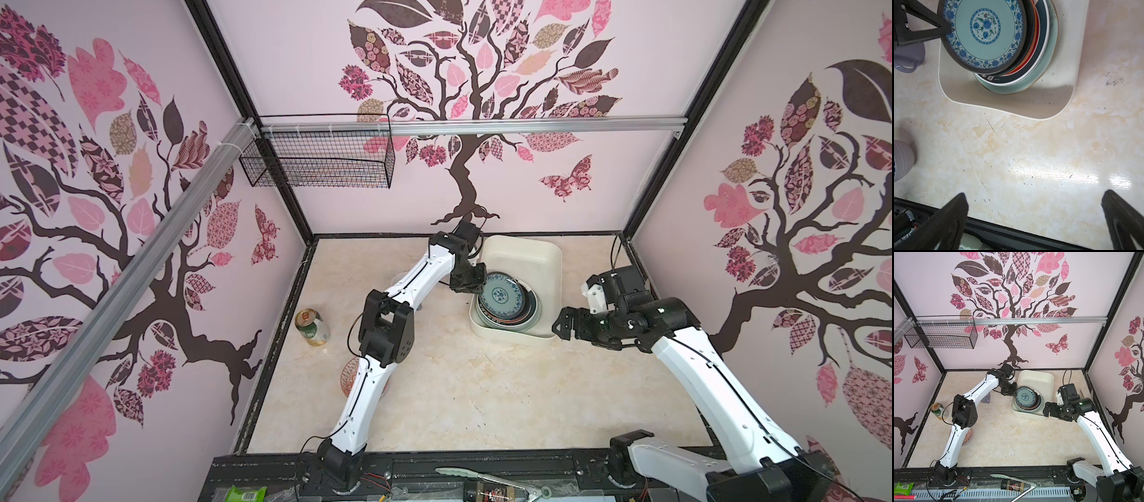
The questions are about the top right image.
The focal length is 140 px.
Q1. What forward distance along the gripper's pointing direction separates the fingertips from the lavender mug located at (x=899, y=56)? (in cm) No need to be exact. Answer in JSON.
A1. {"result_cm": 30}

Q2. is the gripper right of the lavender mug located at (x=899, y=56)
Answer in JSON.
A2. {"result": true}

